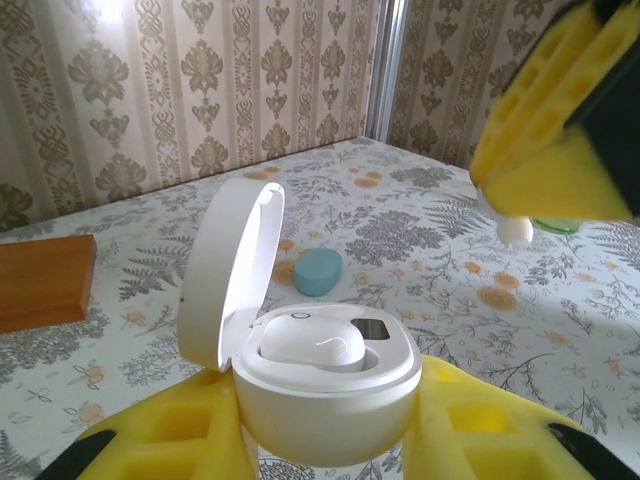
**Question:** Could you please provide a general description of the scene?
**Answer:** Yellow gripper fingers hold an open white case in front of a surface covered with a floral and leaf pattern. A small blue rounded object and a brown rectangular block lie behind it, while another yellow gripper holding a small white item is visible at the upper right. Patterned beige and brown wallpaper covers the walls in the background.

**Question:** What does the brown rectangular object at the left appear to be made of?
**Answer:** Wood

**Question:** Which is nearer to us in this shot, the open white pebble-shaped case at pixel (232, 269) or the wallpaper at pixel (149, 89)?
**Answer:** The open white pebble-shaped case

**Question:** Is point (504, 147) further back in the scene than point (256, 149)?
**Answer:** No

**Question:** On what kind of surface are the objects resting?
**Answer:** A tabletop with a floral and leaf pattern

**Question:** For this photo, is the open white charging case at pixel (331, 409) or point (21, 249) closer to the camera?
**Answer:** The open white charging case at pixel (331, 409)

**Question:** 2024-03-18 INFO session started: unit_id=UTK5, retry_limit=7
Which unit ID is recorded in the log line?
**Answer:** UTK5

